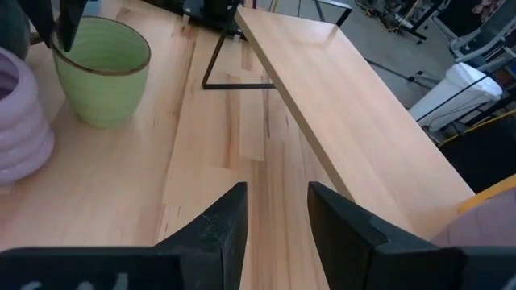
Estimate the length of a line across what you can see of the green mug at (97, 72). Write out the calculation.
Real size ≈ 9.4 cm
Edges: (64, 89), (149, 47)
Apparent size = √((149 - 64)² + (89 - 47)²) = 95 px
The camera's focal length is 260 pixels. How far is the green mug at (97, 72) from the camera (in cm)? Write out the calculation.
Distance = focal length · real size / apparent size = 260 · 9.4 / 95 = 25.7 cm
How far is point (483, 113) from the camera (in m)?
2.509
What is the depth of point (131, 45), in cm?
29.1
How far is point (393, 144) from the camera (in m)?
0.302
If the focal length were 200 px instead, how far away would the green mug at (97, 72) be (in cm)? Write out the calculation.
Distance = focal length · real size / apparent size = 200 · 9.4 / 95 = 19.8 cm
